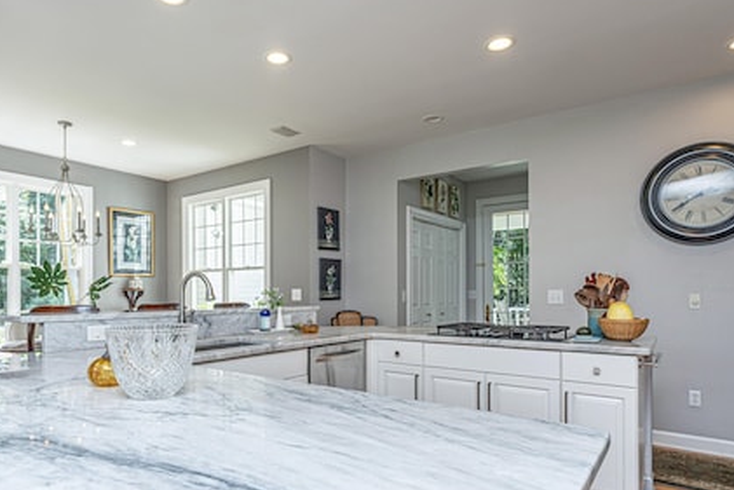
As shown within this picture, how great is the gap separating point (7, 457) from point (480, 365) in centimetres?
238

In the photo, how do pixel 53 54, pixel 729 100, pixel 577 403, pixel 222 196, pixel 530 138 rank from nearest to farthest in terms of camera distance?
1. pixel 577 403
2. pixel 53 54
3. pixel 729 100
4. pixel 530 138
5. pixel 222 196

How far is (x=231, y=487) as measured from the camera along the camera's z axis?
604mm

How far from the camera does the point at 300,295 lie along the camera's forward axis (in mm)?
4795

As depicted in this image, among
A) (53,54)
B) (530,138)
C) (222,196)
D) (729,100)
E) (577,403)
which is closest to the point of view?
(577,403)

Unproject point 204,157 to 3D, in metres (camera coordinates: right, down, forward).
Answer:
(-1.74, -0.91, 5.24)

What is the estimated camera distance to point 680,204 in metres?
3.74

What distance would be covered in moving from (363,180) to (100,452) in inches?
186

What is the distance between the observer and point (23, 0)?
2.42 m

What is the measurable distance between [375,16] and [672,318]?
9.58ft

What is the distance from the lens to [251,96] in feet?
12.1

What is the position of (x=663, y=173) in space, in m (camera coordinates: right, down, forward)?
(2.09, -0.49, 3.81)

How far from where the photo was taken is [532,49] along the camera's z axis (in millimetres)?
3203

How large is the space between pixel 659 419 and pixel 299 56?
11.7 feet

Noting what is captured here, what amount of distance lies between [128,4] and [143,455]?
2.52 metres

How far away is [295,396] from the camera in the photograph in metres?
1.15

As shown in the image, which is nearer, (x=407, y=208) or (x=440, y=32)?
(x=440, y=32)

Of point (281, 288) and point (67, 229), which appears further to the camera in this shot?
point (281, 288)

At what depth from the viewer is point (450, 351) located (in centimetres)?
283

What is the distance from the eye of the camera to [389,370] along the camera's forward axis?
3053 millimetres

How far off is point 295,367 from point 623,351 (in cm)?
162

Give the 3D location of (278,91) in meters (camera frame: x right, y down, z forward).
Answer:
(-0.65, -1.08, 3.63)
